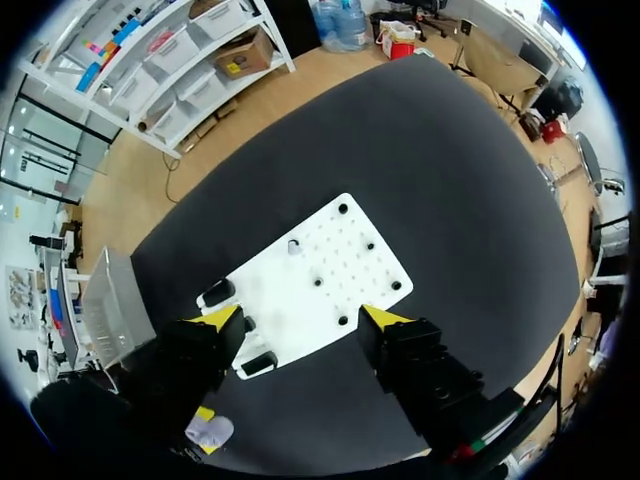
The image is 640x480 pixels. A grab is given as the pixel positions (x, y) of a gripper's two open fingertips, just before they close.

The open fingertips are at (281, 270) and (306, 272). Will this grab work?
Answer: No

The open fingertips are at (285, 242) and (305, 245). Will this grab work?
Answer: Yes

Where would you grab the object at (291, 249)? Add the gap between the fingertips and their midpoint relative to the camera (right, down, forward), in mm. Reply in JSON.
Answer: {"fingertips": [[283, 243], [306, 250]], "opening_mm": 33, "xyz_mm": [-17, 18, 280]}

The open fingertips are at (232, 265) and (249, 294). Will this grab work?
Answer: No

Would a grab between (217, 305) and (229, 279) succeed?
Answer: No

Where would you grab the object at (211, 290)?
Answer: [[216, 278], [231, 306]]

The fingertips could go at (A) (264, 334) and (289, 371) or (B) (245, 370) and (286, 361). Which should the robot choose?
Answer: B

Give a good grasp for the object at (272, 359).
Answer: [[254, 349], [269, 372]]

